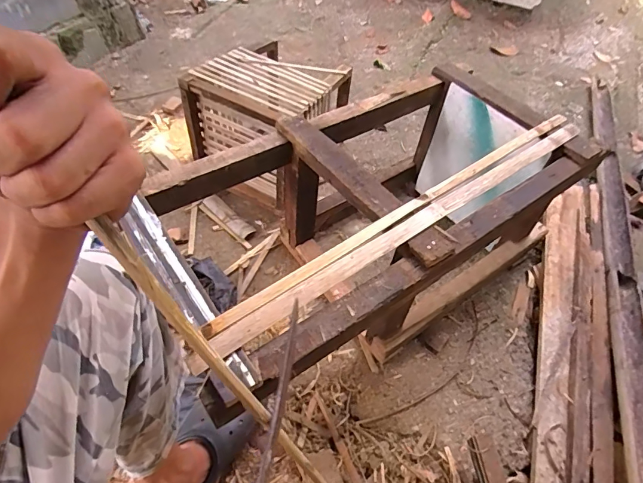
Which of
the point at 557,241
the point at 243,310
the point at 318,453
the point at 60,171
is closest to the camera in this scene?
the point at 60,171

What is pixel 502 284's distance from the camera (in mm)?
1033

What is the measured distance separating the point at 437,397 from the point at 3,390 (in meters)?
0.761

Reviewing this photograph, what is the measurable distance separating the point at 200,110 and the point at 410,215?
700 mm

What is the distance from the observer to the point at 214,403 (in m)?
0.489

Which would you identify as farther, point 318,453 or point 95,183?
point 318,453

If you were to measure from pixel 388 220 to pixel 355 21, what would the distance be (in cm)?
170.0

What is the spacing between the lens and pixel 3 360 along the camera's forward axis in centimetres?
27.6

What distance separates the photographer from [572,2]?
2.202m

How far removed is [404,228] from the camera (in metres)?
0.642

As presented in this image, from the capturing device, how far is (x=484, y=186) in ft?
2.335

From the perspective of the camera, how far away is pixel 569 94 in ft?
5.377

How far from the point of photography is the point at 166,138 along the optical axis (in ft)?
4.468

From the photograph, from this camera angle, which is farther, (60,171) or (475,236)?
(475,236)

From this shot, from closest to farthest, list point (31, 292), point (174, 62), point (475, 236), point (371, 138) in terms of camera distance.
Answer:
point (31, 292) < point (475, 236) < point (371, 138) < point (174, 62)

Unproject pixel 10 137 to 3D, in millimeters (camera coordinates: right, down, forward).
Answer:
(-121, -40, 160)

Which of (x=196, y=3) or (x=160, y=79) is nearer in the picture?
(x=160, y=79)

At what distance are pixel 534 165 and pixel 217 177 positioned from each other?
0.613 m

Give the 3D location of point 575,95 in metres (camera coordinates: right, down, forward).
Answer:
(0.999, -0.572, 1.625)

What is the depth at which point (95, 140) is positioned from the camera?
0.636ft

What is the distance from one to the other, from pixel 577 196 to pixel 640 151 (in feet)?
1.648

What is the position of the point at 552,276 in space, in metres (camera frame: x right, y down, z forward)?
(0.558, 0.085, 1.000)

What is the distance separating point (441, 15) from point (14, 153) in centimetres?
228.0
